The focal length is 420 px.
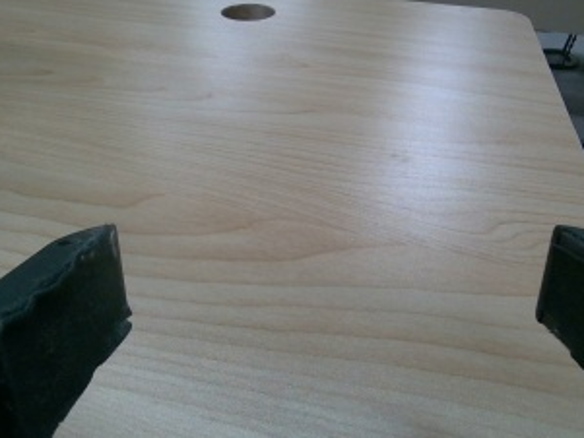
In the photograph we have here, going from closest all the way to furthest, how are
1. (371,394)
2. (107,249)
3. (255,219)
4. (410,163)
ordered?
(107,249) < (371,394) < (255,219) < (410,163)

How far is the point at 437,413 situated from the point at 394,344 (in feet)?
0.08

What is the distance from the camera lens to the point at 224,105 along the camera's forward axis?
0.836 feet

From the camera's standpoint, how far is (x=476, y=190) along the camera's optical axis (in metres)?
0.20

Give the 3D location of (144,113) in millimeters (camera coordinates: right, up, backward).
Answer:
(-86, 62, -247)

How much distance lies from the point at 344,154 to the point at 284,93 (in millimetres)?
73

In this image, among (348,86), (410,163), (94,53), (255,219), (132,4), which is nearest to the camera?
(255,219)

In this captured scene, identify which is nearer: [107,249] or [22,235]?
[107,249]

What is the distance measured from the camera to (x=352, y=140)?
0.23m

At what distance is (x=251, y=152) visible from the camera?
22.0 cm

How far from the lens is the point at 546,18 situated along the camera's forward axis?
1.25 m

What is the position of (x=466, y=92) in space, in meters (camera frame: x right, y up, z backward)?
(0.114, 0.083, -0.273)

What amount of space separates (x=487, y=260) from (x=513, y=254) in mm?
12

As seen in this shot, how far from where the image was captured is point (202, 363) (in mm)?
134

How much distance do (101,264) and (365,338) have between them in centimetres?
9.3

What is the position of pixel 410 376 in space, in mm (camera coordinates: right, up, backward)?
(37, -49, -132)

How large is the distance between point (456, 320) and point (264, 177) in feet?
0.35

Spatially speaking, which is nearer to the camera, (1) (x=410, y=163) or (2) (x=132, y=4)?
(1) (x=410, y=163)

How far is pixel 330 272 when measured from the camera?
16.2cm

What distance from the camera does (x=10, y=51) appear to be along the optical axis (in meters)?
0.31

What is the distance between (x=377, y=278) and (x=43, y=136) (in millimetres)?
192

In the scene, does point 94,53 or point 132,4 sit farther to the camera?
point 132,4

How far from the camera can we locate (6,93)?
26.2 cm
